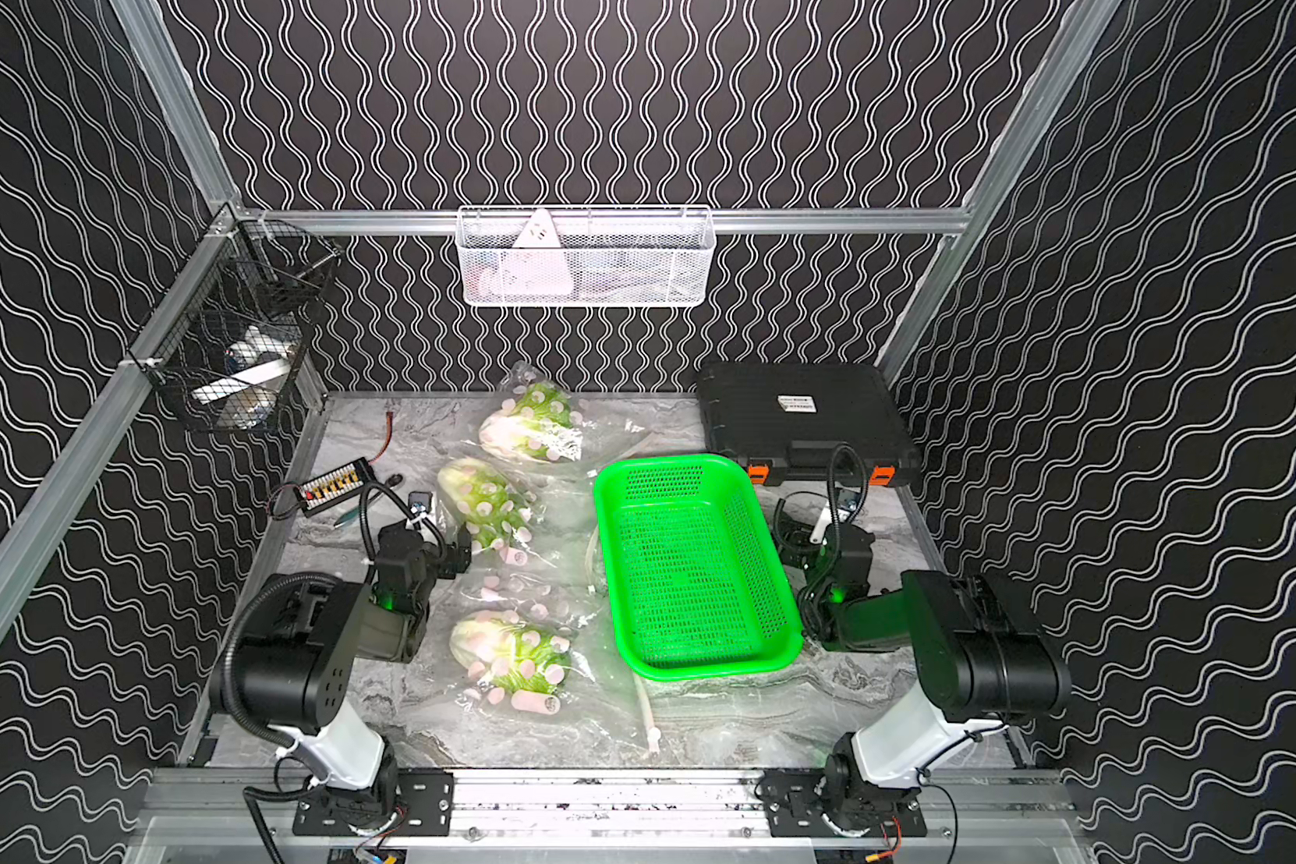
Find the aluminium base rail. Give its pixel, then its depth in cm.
(715, 801), 76.8 cm
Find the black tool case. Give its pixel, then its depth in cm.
(788, 423), 110.1 cm
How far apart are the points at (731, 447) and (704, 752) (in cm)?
50.1
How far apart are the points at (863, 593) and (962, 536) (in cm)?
35.6
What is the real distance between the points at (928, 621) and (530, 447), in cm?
70.8
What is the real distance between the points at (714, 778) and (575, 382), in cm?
77.6
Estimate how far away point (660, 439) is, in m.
1.161
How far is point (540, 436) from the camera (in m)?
1.075
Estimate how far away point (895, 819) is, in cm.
74.1
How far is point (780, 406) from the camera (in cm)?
111.5
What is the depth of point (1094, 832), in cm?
72.7
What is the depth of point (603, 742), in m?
0.809
